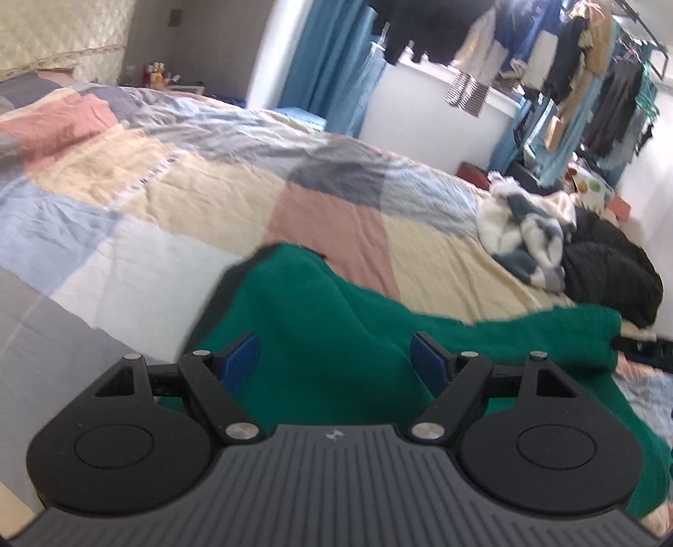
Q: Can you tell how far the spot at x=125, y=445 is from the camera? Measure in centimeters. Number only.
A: 4.6
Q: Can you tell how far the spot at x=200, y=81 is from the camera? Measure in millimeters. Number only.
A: 1119
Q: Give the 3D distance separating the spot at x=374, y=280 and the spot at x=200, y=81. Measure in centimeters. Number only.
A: 127.4
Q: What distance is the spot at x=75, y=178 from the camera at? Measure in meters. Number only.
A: 0.362
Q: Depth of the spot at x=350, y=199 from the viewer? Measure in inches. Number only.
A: 22.3
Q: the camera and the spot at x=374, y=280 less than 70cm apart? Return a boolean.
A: true
